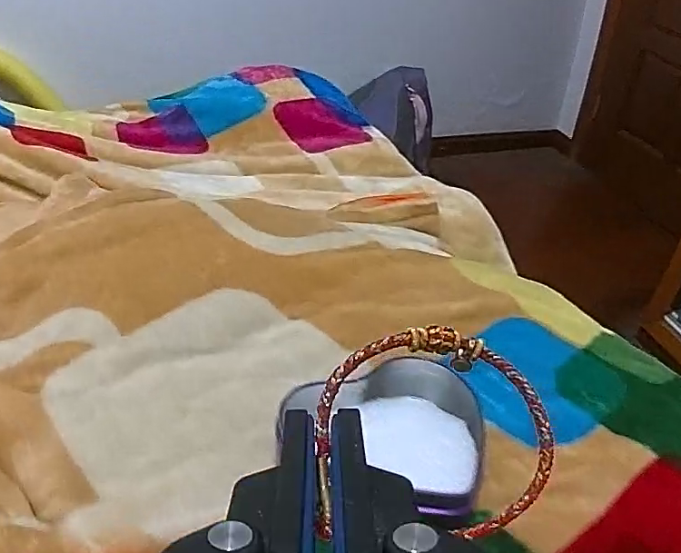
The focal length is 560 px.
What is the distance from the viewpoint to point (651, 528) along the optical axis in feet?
0.744

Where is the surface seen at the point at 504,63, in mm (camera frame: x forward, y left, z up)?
(1833, -586, 760)

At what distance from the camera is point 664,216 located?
1.752 meters

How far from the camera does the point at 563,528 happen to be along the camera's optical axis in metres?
0.230

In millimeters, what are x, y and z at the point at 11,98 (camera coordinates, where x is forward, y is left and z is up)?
(1157, 807, 444)

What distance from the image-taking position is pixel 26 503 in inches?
8.51

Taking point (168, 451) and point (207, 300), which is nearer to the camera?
point (168, 451)

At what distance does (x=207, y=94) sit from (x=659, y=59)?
1.637 meters

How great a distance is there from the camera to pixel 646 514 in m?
0.233

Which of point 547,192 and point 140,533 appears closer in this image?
point 140,533

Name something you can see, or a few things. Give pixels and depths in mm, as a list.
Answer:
- heart-shaped purple tin (434,442): 247 mm
- patchwork blanket (107,338): 311 mm

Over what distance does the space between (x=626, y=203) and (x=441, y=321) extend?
6.068ft

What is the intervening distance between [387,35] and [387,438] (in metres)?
1.547

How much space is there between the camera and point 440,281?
398mm

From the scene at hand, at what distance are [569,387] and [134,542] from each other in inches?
10.15

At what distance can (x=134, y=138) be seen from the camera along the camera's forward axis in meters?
0.706

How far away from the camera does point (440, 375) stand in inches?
11.16

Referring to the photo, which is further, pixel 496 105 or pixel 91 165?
pixel 496 105
